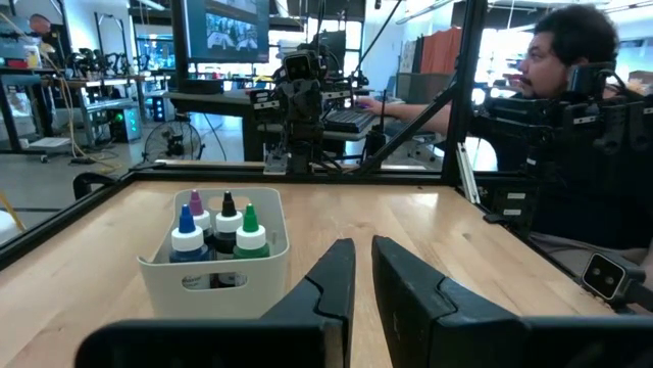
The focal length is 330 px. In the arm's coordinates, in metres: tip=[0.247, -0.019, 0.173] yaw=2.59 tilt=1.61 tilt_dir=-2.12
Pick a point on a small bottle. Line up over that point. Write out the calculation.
Small bottle: at (189, 248)
Going straight down, the gripper lands: below the picture
Gap right in the picture ≈ -0.132 m
Gap up in the picture ≈ 0.167 m
Picture right, in the arm's axes = (cos(yaw), sin(yaw)) = (cos(2.59), sin(2.59)) = (-0.852, 0.524)
Picture up, in the arm's axes = (-sin(yaw), cos(yaw)) = (-0.524, -0.852)
Move = gap right × picture right + gap up × picture up = -0.132 × (-0.852, 0.524) + 0.167 × (-0.524, -0.852) = (0.025, -0.211) m
Goal = tip + move = (0.247, -0.019) + (0.025, -0.211) = (0.272, -0.230) m
Distance to move = √(0.025² + (-0.211)²) = 0.212 m
Lined up before moving (within 0.02 m)? 0.212 ≥ 0.02, so no
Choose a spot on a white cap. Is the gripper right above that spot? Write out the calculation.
White cap: at (250, 240)
Going straight down, the gripper lands: below the picture
Gap right in the picture ≈ -0.078 m
Gap up in the picture ≈ 0.170 m
Picture right, in the arm's axes = (cos(yaw), sin(yaw)) = (cos(2.59), sin(2.59)) = (-0.852, 0.524)
Picture up, in the arm's axes = (-sin(yaw), cos(yaw)) = (-0.524, -0.852)
Move = gap right × picture right + gap up × picture up = -0.078 × (-0.852, 0.524) + 0.170 × (-0.524, -0.852) = (-0.023, -0.186) m
Goal = tip + move = (0.247, -0.019) + (-0.023, -0.186) = (0.224, -0.205) m
Distance to move = √((-0.023)² + (-0.186)²) = 0.187 m
Lined up (within 0.02 m)? 0.187 ≥ 0.02, so no
